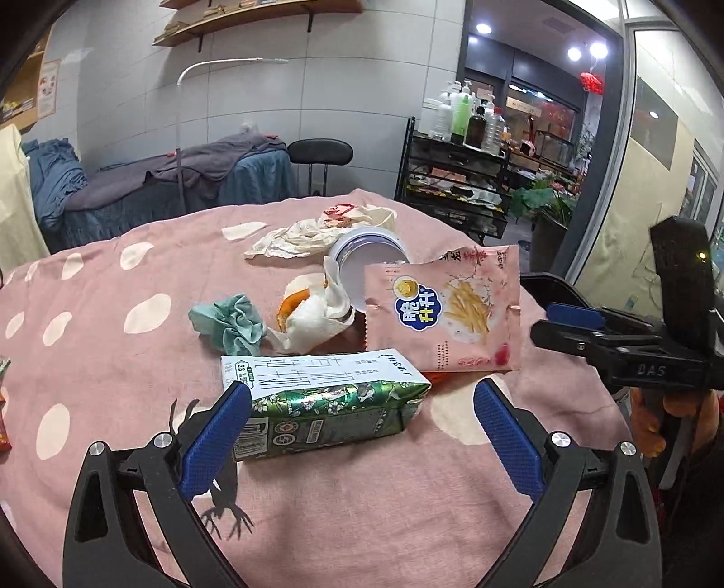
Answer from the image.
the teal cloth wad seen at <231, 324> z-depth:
7 inches.
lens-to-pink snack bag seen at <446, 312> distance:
8 inches.
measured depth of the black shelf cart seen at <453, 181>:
27 inches.
